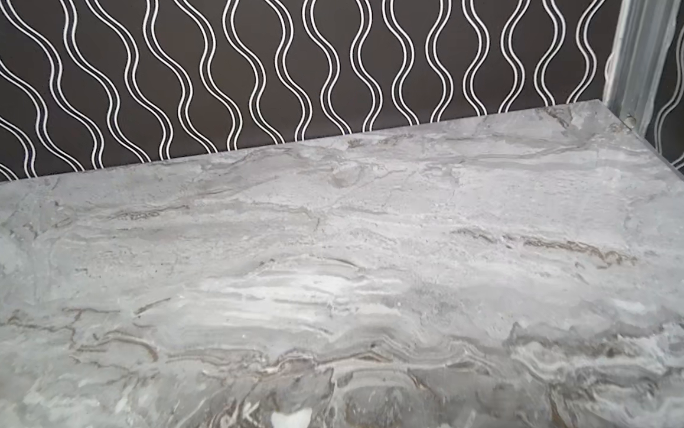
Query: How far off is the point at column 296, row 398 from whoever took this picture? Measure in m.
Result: The depth is 0.216 m.
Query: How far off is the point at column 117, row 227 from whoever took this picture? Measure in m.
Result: The depth is 0.409 m.
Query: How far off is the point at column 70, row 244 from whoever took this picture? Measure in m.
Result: The depth is 0.400 m.
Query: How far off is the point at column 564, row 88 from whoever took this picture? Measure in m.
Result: The depth is 0.435 m.
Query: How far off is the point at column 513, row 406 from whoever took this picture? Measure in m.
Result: The depth is 0.179 m.
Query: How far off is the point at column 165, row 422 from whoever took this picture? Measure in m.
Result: The depth is 0.227 m.
